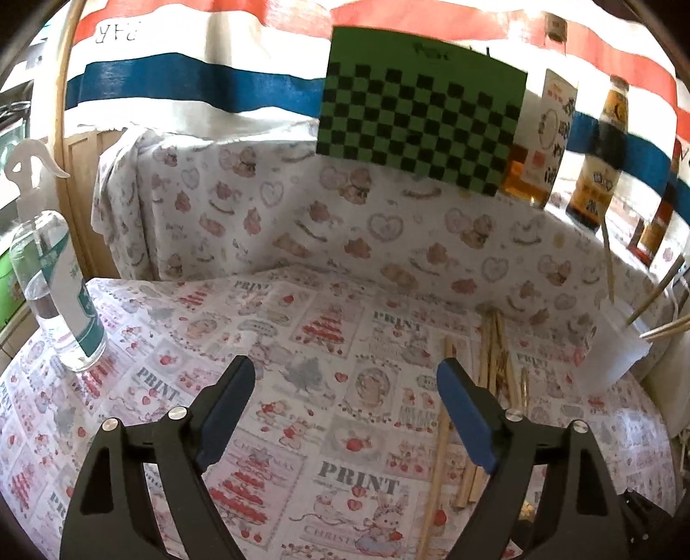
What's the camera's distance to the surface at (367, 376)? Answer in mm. roughly 211 millimeters
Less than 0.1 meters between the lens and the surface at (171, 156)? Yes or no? no
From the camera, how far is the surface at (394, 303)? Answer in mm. roughly 295 millimeters
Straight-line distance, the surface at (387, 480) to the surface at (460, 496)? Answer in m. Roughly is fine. roughly 0.06 meters
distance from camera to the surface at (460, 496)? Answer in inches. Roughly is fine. roughly 5 inches
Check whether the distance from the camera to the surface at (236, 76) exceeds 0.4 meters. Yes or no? no
